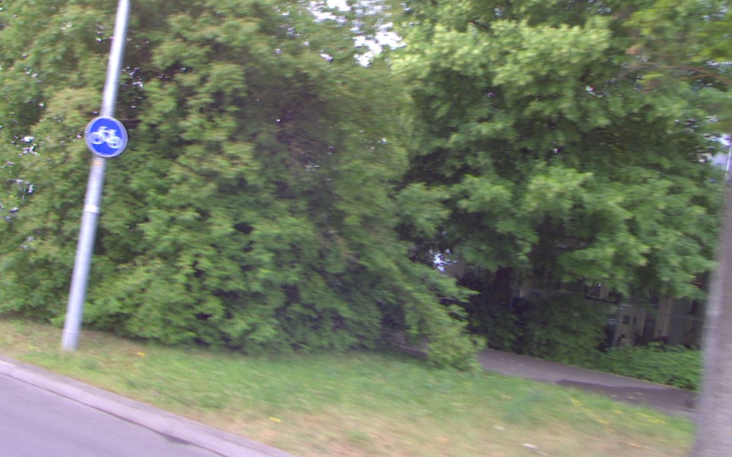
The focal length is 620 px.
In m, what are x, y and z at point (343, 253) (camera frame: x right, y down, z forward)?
(-0.32, 0.33, 8.45)

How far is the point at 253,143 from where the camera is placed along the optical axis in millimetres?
8110

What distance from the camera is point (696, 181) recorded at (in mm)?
14483

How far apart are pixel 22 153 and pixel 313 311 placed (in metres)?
4.53

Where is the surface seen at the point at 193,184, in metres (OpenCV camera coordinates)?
(-1.99, -0.49, 6.94)

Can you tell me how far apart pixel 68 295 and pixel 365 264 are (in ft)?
13.1

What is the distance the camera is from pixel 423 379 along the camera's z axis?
26.3 feet

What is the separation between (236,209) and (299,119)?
77.3 inches

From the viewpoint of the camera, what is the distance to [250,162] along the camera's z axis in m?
6.65

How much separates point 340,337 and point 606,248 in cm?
525

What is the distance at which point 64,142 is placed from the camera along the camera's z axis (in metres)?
7.86

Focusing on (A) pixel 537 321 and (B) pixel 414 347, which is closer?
(B) pixel 414 347

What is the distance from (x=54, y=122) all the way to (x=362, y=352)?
18.1 ft

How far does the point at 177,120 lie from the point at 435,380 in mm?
4601

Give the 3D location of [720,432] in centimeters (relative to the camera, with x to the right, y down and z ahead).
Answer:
(287, 161, 544)

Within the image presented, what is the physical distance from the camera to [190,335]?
7.13m

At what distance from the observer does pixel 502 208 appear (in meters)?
11.6

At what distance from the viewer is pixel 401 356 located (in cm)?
972

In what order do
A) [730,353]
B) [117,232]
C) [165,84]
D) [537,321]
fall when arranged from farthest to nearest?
[537,321] > [165,84] > [117,232] > [730,353]

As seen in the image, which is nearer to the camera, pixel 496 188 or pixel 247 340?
pixel 247 340

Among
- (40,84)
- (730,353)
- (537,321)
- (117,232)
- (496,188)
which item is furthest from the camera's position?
(537,321)

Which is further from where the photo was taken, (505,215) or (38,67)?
(505,215)

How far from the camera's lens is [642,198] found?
39.2 ft
